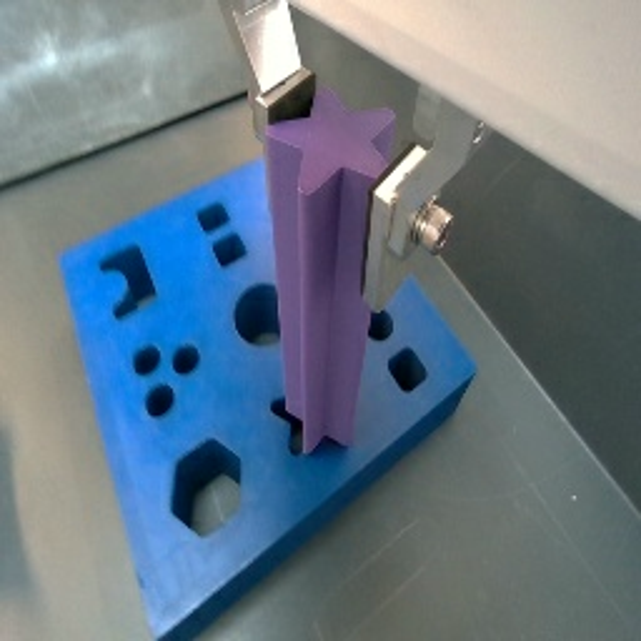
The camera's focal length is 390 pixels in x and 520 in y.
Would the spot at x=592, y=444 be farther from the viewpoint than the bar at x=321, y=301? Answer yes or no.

yes

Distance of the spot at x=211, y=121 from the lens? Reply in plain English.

Estimated at 18.2 inches.

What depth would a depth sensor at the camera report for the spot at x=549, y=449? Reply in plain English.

Roughly 11.5 inches from the viewpoint.

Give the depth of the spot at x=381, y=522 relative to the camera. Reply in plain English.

It's roughly 10.4 inches from the lens.

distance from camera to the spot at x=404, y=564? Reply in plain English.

I'd estimate 10.0 inches.

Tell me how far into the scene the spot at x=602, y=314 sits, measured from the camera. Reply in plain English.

Around 10.5 inches.

